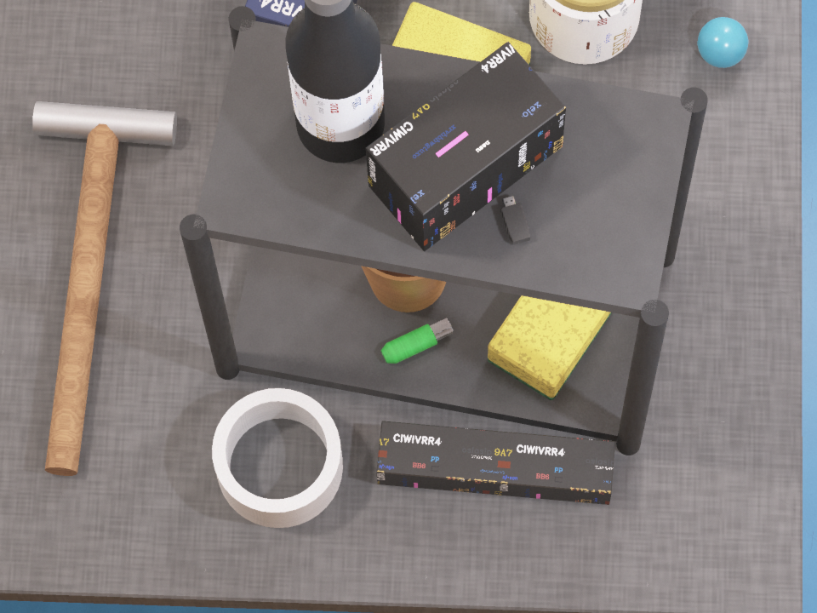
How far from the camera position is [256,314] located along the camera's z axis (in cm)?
236.6

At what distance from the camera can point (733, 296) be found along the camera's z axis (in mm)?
2382

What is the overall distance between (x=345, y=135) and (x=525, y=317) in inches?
13.71

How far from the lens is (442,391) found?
2.345 metres

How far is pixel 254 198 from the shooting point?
206.3 centimetres

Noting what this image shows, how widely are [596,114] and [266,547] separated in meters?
0.462

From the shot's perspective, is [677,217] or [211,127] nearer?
[677,217]

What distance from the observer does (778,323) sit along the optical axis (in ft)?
7.791

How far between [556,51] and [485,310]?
0.222m

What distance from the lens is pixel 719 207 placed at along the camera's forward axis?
2404mm

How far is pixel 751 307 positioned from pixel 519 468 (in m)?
0.231

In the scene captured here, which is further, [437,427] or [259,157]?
[437,427]

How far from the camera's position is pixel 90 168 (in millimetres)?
2396

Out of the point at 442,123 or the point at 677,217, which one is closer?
the point at 442,123

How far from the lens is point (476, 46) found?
2.411 m

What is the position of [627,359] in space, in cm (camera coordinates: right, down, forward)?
(16.7, 4.1, 235.1)

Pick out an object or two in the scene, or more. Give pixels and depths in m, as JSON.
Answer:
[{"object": "plug", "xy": [415, 341], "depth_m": 2.344}]

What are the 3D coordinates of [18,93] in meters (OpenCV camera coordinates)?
(-0.309, -0.169, 2.442)
